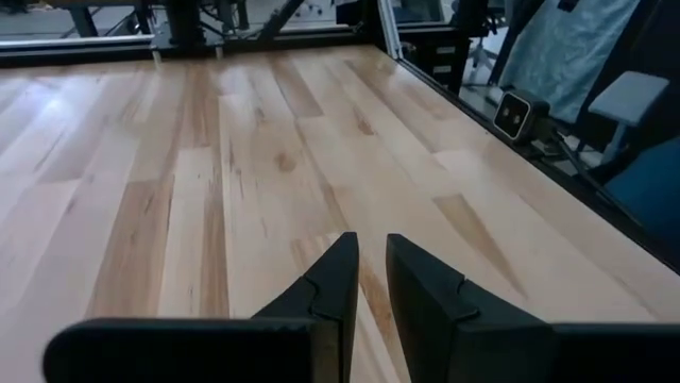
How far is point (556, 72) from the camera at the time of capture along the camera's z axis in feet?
5.96

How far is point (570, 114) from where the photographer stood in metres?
1.80

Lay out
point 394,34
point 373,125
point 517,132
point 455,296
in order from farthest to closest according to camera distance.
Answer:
point 394,34, point 373,125, point 517,132, point 455,296

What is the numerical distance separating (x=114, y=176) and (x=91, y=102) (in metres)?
0.22

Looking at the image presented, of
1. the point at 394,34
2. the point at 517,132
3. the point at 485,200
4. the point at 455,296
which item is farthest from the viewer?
the point at 394,34

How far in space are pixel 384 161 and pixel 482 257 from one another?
0.490 feet

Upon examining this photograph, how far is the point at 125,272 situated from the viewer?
24.7cm

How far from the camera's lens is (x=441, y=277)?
0.07 m

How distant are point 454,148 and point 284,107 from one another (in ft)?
0.76

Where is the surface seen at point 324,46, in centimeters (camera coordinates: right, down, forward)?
(-3.8, -31.1, 71.4)

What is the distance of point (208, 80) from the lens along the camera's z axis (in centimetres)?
55.5

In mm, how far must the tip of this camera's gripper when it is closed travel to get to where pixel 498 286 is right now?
173

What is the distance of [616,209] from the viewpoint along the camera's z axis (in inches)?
12.23

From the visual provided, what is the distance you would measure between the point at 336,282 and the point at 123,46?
750 mm

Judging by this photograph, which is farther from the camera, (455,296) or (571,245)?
(571,245)

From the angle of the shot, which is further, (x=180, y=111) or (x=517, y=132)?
(x=180, y=111)

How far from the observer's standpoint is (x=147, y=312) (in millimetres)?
222

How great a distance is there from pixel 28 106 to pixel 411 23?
709 mm

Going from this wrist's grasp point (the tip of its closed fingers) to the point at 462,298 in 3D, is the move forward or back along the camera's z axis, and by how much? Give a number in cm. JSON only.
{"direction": "back", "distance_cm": 4.4}

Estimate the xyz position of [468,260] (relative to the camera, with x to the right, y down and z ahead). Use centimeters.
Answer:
(9.5, 4.9, 26.1)

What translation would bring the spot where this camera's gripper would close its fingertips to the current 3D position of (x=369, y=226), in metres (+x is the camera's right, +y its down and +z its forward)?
(0.012, 0.006, 0.180)

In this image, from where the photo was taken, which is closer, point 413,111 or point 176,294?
point 176,294

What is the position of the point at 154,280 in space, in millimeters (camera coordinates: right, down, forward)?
(-134, 60, 242)

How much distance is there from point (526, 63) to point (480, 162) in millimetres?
1993

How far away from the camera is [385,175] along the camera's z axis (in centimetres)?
34.9

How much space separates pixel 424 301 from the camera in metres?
0.07

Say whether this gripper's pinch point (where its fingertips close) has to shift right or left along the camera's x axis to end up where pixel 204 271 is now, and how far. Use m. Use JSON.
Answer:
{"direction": "left", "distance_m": 0.111}
